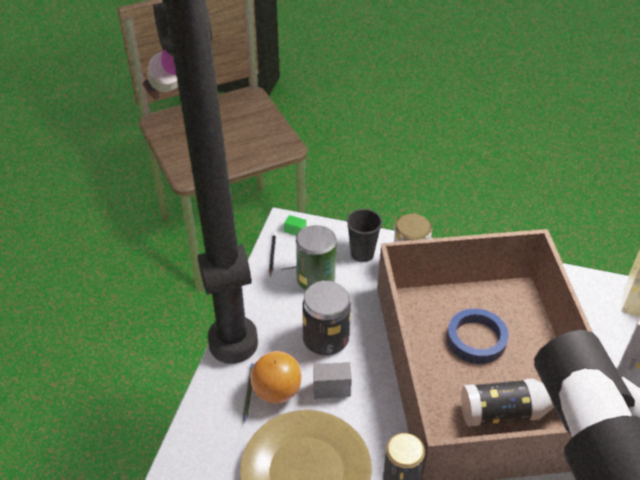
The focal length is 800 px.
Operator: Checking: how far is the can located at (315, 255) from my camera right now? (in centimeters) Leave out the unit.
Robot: 140
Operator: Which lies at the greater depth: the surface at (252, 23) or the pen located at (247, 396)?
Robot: surface at (252, 23)
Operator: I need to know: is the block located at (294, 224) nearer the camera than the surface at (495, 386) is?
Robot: no
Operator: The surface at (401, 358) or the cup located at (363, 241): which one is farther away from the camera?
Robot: cup located at (363, 241)
